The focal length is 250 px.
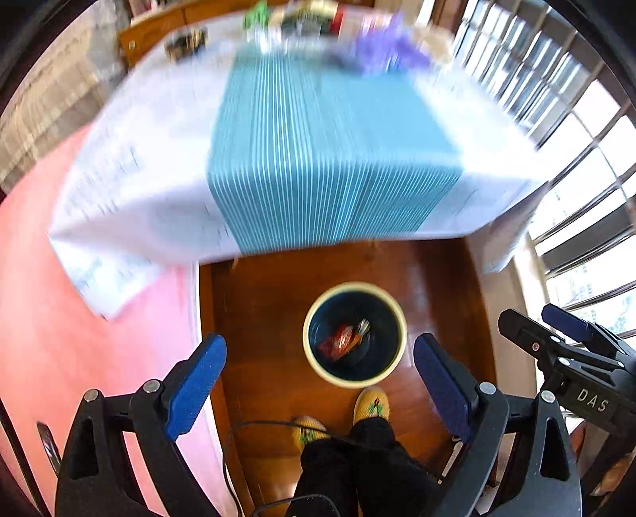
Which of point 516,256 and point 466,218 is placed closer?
point 466,218

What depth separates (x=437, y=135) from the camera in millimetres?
195

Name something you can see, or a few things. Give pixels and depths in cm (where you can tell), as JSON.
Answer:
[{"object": "smaller shiny scrap", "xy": [363, 327], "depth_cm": 71.1}, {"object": "dark wooden floor", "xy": [270, 310], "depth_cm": 77.8}, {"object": "pink rug", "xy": [48, 318]}, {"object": "red wrapper", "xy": [338, 343], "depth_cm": 70.5}]

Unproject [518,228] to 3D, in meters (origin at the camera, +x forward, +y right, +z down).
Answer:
(0.290, 0.325, -0.064)

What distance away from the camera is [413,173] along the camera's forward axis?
0.189 m

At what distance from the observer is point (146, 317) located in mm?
294

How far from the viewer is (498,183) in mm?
205

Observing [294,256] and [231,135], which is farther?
[294,256]

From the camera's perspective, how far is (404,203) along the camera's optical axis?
0.231 metres

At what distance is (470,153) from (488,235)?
0.250 metres

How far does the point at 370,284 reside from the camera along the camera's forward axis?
0.825 meters

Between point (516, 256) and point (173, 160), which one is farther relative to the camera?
point (516, 256)

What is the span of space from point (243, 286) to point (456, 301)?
783 millimetres

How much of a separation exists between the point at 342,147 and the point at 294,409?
750 mm

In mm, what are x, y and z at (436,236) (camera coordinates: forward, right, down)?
(317, 170, -45)

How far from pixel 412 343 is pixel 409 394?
181 millimetres

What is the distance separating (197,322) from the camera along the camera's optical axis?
1.581 feet

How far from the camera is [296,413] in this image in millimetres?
682
